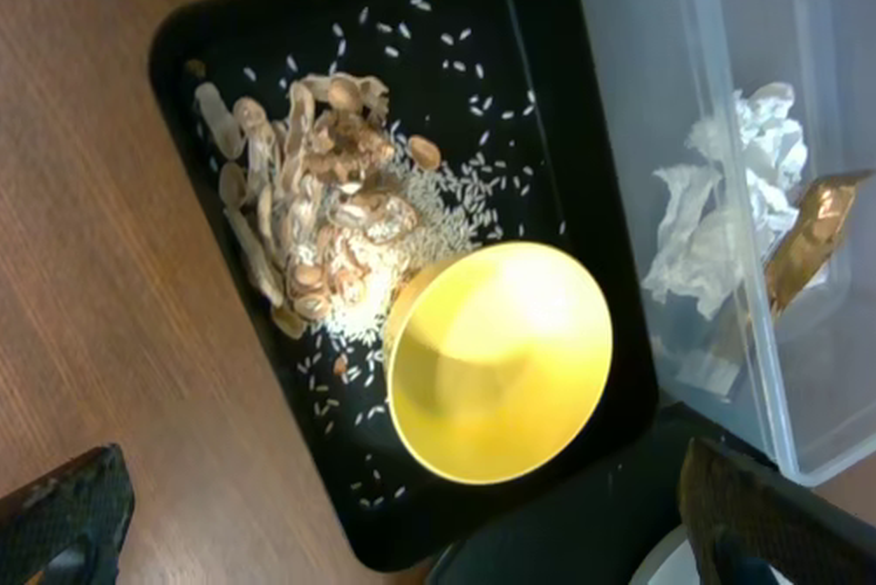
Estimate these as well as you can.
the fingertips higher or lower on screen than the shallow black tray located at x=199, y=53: lower
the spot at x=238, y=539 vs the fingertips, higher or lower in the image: lower
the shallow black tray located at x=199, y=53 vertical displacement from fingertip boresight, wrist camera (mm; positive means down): -50
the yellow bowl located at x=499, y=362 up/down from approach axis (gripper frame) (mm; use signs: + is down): 109
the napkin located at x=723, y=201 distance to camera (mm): 237
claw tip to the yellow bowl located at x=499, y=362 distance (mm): 223
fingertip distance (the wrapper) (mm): 338
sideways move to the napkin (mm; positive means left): -132
